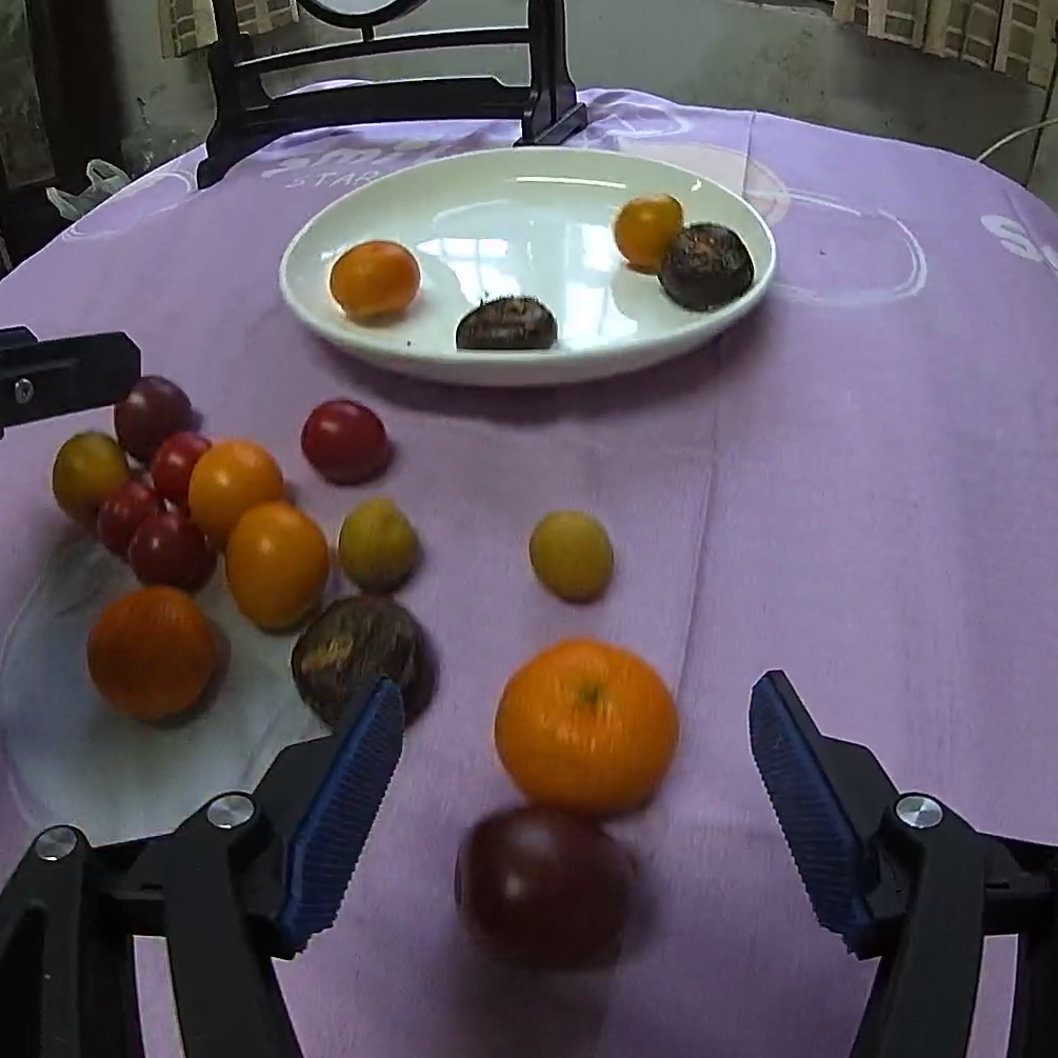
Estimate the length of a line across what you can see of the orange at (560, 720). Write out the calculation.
True span ≈ 4.2 cm
Edge pixels: (499, 705), (673, 748)
Apparent span = sqrt((673 - 499)^2 + (748 - 705)^2) = 179 px
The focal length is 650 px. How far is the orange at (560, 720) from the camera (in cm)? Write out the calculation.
Distance from the camera = focal length * true span / apparent span = 650 * 4.2 / 179 = 15.3 cm
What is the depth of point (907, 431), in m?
0.245
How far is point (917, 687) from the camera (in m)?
0.173
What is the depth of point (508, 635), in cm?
19.5
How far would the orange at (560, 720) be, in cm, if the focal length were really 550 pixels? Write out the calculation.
Distance from the camera = focal length * true span / apparent span = 550 * 4.2 / 179 = 12.9 cm
